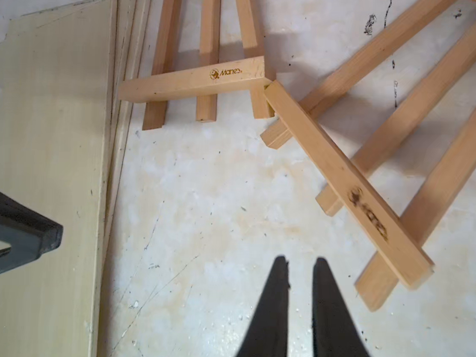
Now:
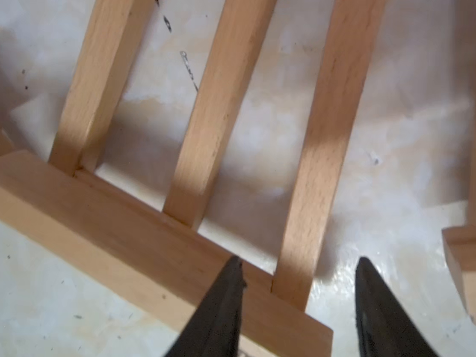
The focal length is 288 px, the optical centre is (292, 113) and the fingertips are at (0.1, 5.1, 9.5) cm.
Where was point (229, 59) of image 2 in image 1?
[426, 92]
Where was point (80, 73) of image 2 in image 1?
[345, 69]
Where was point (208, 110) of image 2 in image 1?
[406, 115]
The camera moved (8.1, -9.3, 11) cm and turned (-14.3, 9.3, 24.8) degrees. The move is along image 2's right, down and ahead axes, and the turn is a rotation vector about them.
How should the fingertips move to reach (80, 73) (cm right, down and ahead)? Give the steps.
Match in image 1: (345, 69)
Lens distortion: small
Without the rotation = (345, 69) rotated by (14.3, -9.3, -24.8) degrees = (260, -16)
Parallax in x = 260 − 80 = 180 px
Pixels from centre = 260 − 292 = -32 px
Depth = (focal length × move right − pixels from centre × move ahead) / parallax = (288 × 8.1 − (-32) × 11) / 180 = (2332.8 − (-352)) / 180 = 2684.8 / 180 = 14.9 cm
Right of the camera ≈ -11.1 cm
Down from the camera ≈ -1.9 cm
Offset = (right, down, depth) − fingertips = (-11.1, -1.9, 14.9) − (0.1, 5.1, 9.5) = (-11.2, -7.0, 5.4) cm
If I closed now, would that point be between the fingertips? no
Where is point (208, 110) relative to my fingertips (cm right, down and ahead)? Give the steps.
Match in image 1: (406, 115)
Lens distortion: small
Without the rotation = (406, 115) rotated by (14.3, -9.3, -24.8) degrees = (335, 7)
Parallax in x = 335 − 208 = 127 px
Pixels from centre = 335 − 292 = 43 px
Depth = (focal length × move right − pixels from centre × move ahead) / parallax = (288 × 8.1 − 43 × 11) / 127 = (2332.8 − 473) / 127 = 1859.8 / 127 = 14.6 cm
Right of the camera = (x − centre x) × depth / focal length = (208 − 292) × 14.6 / 288 = -4.3 cm
Down from the camera = (y − centre y) × depth / focal length = (110 − 113) × 14.6 / 288 = -0.2 cm
Offset = (right, down, depth) − fingertips = (-4.3, -0.2, 14.6) − (0.1, 5.1, 9.5) = (-4.4, -5.3, 5.1) cm
If I closed now, would that point be between the fingertips? no
